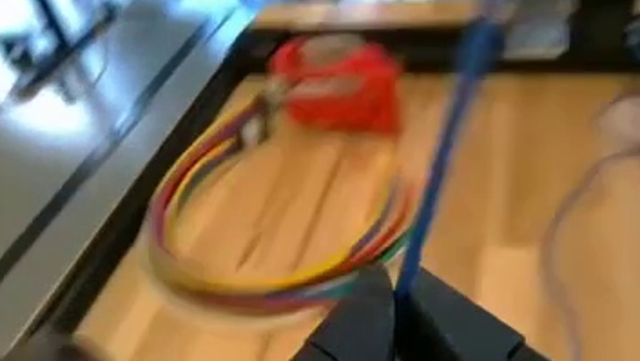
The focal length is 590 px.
Looking at the surface at x=486, y=253 and the surface at x=280, y=138, the camera sits closer to the surface at x=486, y=253.
For the surface at x=590, y=171 versus the surface at x=104, y=11, the deeper object is the surface at x=104, y=11.
The photo places the surface at x=133, y=225 at a depth of 49.0 cm.
